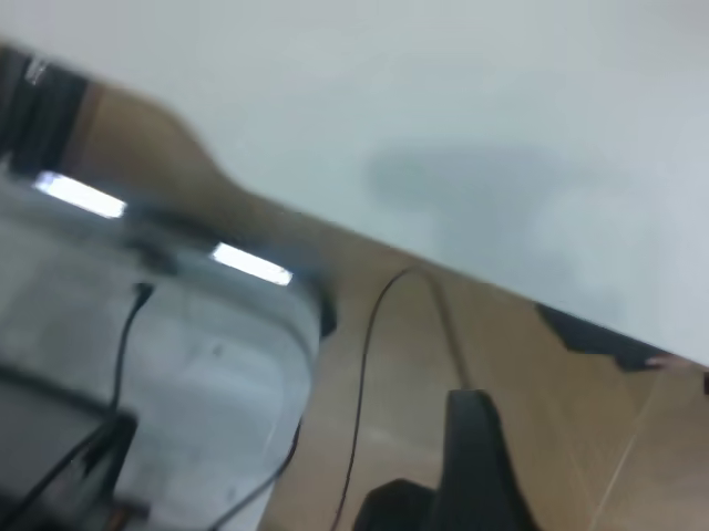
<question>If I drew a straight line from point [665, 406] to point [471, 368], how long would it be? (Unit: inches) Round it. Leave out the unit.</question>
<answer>14</answer>
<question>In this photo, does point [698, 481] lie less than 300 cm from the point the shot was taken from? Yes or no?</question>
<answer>yes</answer>
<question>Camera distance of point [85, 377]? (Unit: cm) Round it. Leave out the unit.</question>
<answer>67</answer>
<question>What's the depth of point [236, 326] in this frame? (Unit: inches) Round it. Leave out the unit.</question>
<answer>27</answer>
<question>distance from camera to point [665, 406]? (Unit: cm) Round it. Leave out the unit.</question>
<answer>125</answer>
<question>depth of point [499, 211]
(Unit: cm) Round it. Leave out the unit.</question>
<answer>36</answer>
